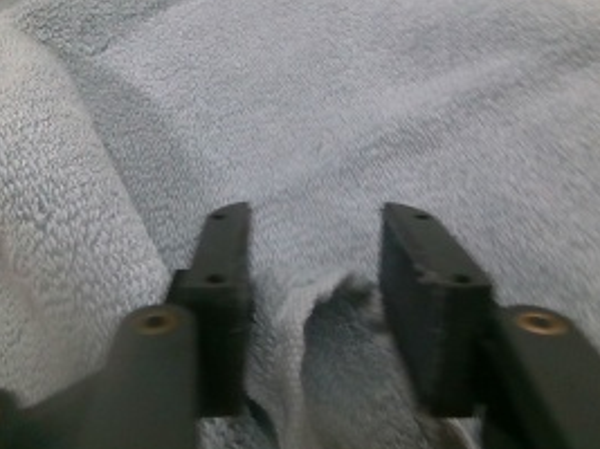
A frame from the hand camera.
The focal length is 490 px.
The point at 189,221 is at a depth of 16.2 centimeters.
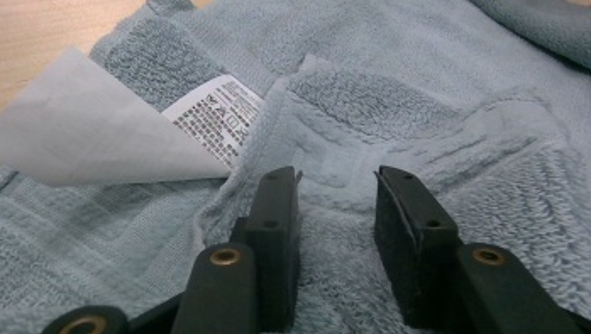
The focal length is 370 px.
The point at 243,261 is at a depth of 6.9 centimeters.
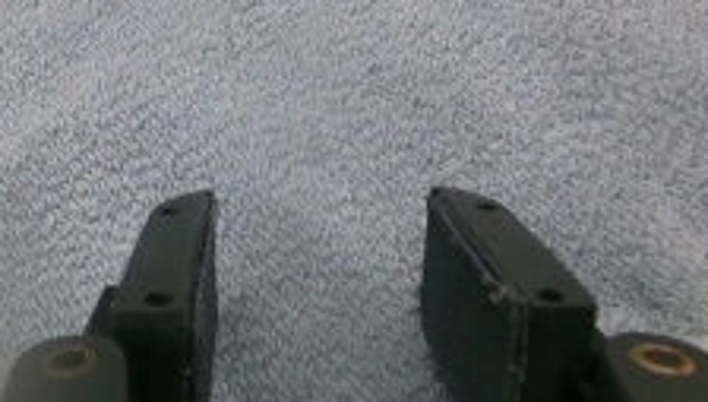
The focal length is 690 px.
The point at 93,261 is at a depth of 14.0 centimeters.
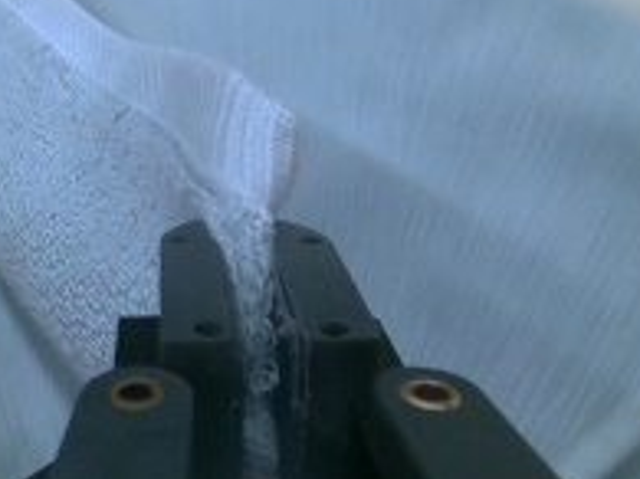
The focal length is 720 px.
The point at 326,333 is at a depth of 8.2 centimeters.
